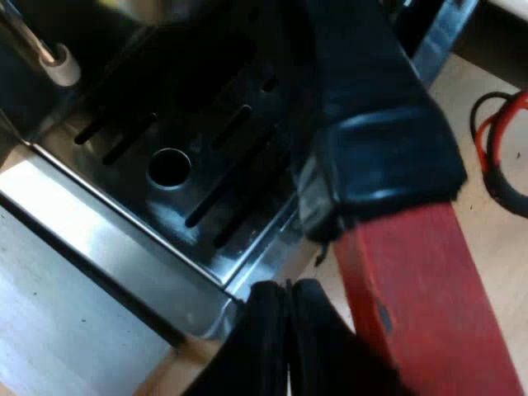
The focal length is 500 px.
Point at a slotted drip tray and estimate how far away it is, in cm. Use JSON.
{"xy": [180, 142], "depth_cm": 23.3}
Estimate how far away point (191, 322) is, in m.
0.206
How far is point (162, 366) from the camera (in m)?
0.213
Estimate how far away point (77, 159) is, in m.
0.223
